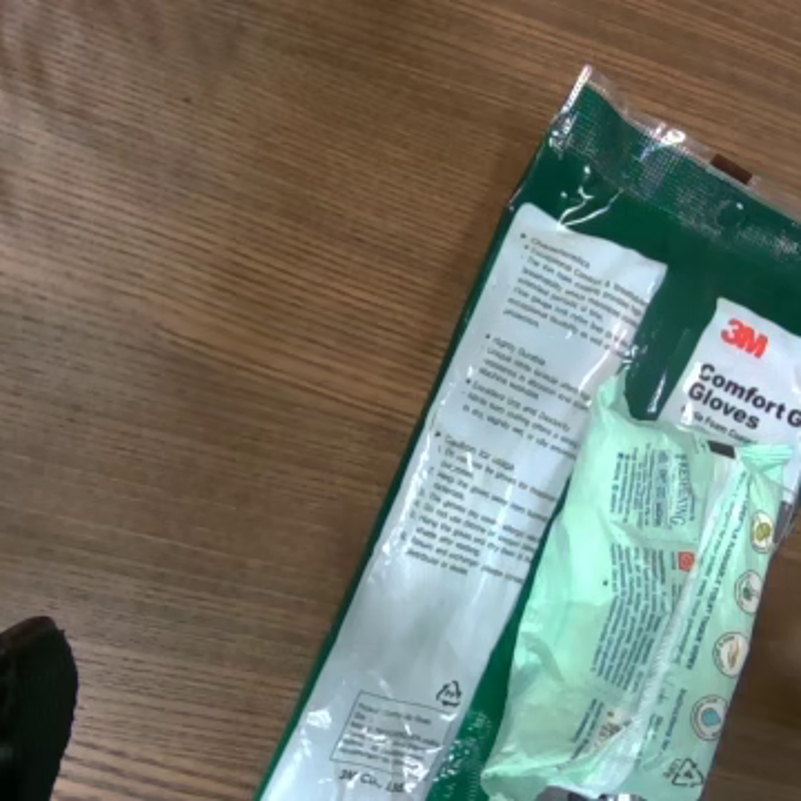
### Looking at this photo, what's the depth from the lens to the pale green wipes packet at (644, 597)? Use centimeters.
20.0 centimetres

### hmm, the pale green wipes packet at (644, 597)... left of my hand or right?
right

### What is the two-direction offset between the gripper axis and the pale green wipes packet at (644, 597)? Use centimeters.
5.4 centimetres to the right, 6.4 centimetres down

